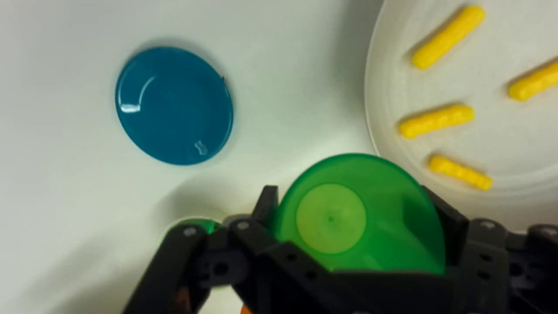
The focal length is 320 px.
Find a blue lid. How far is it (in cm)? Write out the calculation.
Pixel: (174, 104)
Edge pixels: (121, 71), (227, 140)
Apparent size = sqrt((227 - 121)^2 + (140 - 71)^2) = 126 px
Physical size ≈ 9.9 cm
Depth = focal length * physical size / apparent size = 320 * 9.9 / 126 = 25.1 cm
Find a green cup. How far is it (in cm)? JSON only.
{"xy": [331, 218], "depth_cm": 15.7}
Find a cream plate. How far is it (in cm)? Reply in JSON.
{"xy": [514, 135], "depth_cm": 25.4}
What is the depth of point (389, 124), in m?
0.249
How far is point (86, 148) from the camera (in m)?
0.291
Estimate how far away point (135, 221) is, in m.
0.318
